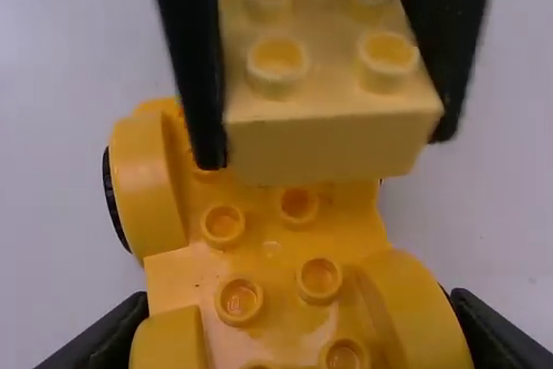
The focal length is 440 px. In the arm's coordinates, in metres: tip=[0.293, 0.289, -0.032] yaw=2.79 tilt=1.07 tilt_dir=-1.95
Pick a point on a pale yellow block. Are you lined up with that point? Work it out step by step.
Pale yellow block: at (321, 99)
Where the gripper would land if it went straight down: (303, 317)
Gap right in the picture ≈ 0.001 m
Gap up in the picture ≈ 0.016 m
Picture right, in the arm's axes = (cos(yaw), sin(yaw)) = (cos(2.79), sin(2.79)) = (-0.939, 0.344)
Picture up, in the arm's axes = (-sin(yaw), cos(yaw)) = (-0.344, -0.939)
Move = gap right × picture right + gap up × picture up = 0.001 × (-0.939, 0.344) + 0.016 × (-0.344, -0.939) = (-0.006, -0.015) m
Goal = tip + move = (0.293, 0.289) + (-0.006, -0.015) = (0.287, 0.274) m
Length of the move = √((-0.006)² + (-0.015)²) = 0.016 m
Lined up (within 0.02 m)? 0.016 < 0.02, so yes
